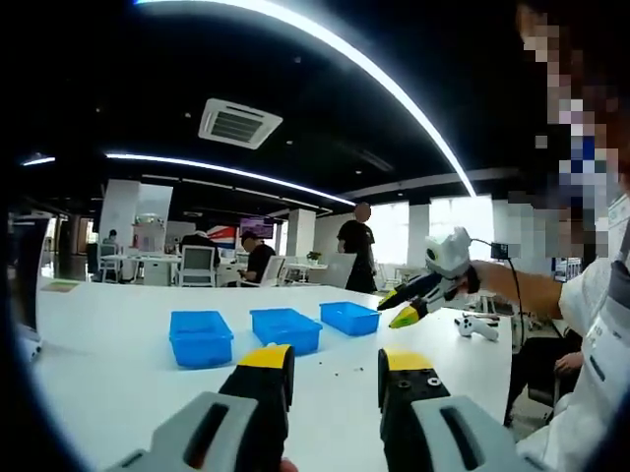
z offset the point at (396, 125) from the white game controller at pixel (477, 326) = 1.8 metres
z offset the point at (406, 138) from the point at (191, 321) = 2.1 metres
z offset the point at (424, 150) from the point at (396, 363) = 2.7 metres
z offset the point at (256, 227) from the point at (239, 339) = 2.8 metres
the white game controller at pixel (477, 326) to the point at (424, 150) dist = 3.1 metres
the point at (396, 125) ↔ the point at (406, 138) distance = 0.3 metres
